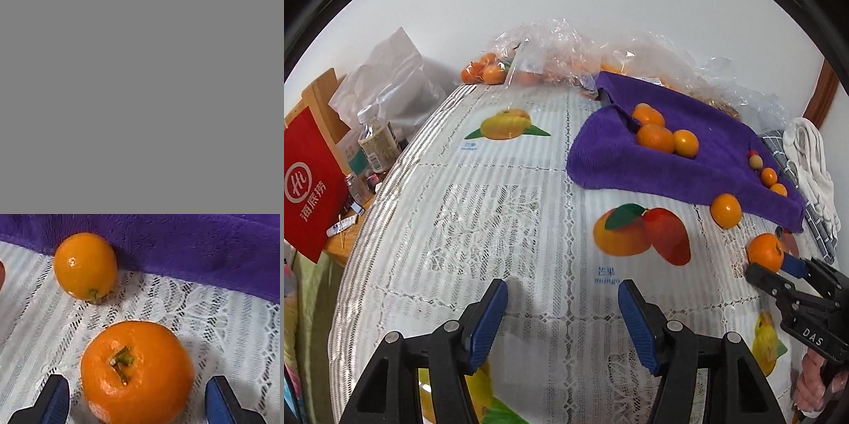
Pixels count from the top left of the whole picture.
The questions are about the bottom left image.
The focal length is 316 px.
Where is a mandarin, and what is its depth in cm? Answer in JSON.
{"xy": [136, 376], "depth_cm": 10.0}
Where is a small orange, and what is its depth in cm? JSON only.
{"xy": [85, 266], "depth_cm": 14.0}
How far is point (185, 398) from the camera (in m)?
0.107
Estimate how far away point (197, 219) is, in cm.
13.6
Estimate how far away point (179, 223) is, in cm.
14.0
